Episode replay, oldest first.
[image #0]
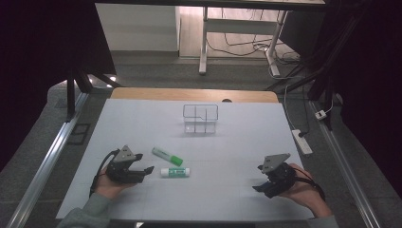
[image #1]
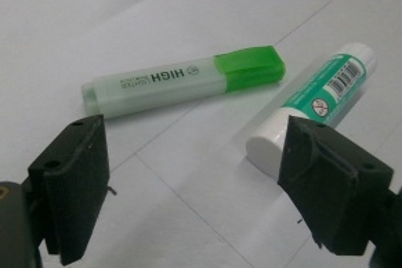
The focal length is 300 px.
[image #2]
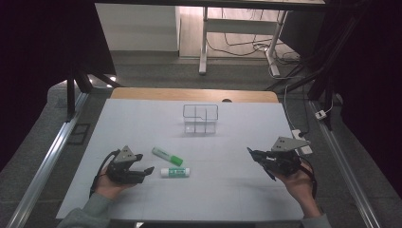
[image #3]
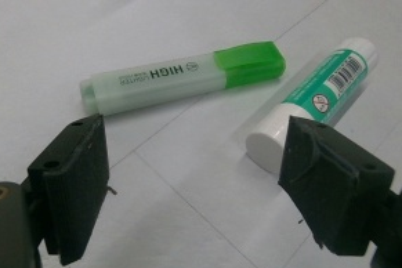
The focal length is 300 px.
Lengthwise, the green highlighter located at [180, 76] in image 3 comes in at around 12.0 cm.
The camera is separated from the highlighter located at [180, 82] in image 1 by 17.0 cm.
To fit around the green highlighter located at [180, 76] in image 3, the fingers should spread 2.1 cm.
